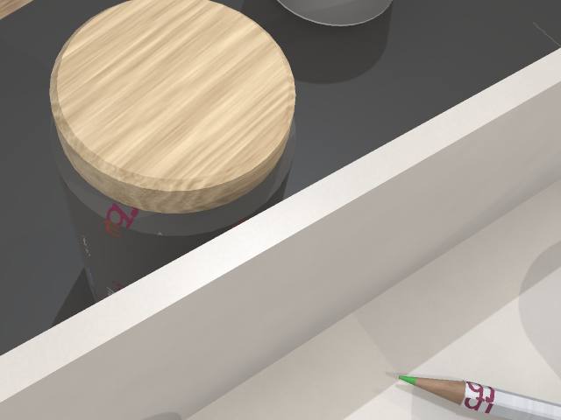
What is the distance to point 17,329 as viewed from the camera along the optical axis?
10.42 inches

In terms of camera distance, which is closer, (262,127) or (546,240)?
(262,127)

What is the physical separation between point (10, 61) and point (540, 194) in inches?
9.27

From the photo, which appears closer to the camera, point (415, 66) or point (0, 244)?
point (0, 244)

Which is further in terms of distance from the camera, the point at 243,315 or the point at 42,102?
the point at 42,102

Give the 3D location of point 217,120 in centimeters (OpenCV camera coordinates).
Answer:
(-1.5, -2.1, 17.6)

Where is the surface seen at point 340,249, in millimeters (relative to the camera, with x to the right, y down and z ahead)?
(16, 11, 195)

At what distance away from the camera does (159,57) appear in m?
0.183

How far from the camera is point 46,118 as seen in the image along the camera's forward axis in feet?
1.010

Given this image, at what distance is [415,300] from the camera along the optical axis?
0.285 metres

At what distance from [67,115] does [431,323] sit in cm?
16.7

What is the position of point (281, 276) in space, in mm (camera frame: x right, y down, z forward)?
(0, 16, 182)

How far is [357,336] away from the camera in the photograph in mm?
276

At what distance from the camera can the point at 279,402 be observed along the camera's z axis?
26.1 centimetres

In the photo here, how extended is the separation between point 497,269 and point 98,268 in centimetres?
16.1

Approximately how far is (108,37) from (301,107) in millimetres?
151

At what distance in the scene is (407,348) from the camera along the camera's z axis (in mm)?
276

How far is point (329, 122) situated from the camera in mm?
324

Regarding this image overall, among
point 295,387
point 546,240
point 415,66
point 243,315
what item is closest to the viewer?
point 243,315

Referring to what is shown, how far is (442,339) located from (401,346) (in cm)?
1.6

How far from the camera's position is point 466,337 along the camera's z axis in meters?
0.281

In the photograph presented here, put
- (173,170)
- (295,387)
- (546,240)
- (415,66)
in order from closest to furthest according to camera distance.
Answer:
(173,170) → (295,387) → (546,240) → (415,66)

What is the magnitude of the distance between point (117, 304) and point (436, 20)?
0.263m
